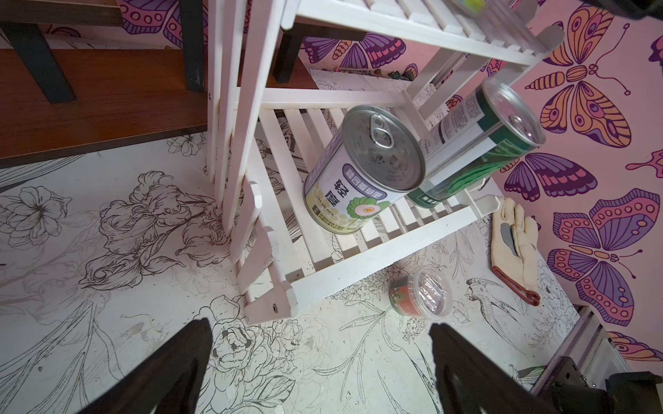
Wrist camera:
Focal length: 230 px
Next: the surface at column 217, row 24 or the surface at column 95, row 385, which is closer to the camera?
the surface at column 217, row 24
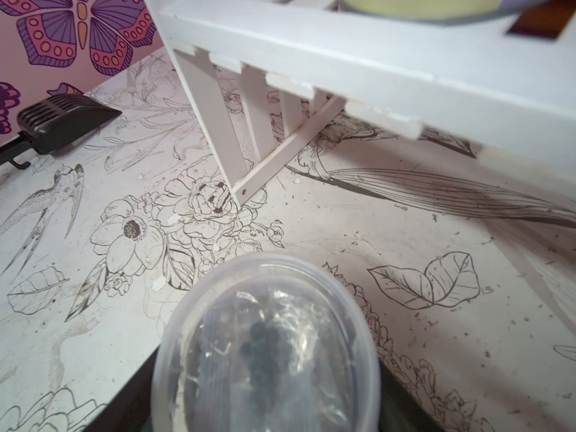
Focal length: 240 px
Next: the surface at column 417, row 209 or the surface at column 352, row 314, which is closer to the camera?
the surface at column 352, row 314
